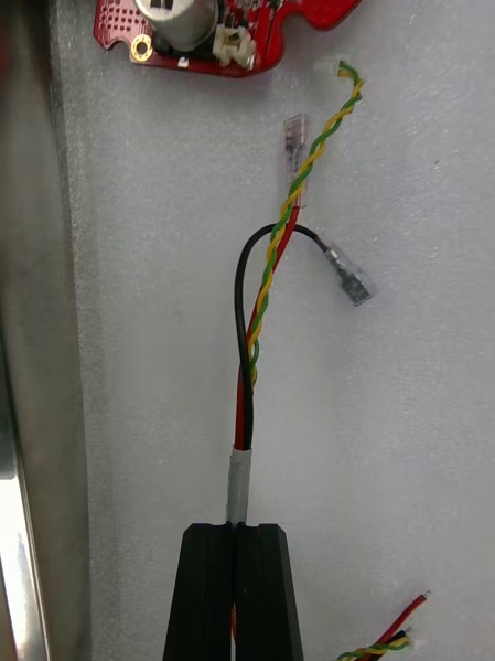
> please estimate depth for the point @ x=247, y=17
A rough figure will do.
around 102 millimetres
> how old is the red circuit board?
Can't tell from a photo.
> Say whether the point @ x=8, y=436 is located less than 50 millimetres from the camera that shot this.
nope
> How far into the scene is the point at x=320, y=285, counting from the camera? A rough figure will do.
around 125 millimetres
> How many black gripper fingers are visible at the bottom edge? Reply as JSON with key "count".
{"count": 2}
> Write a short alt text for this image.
A wiring harness with red, black, and twisted green-and-yellow wires lies on a pale surface near a black gripper.
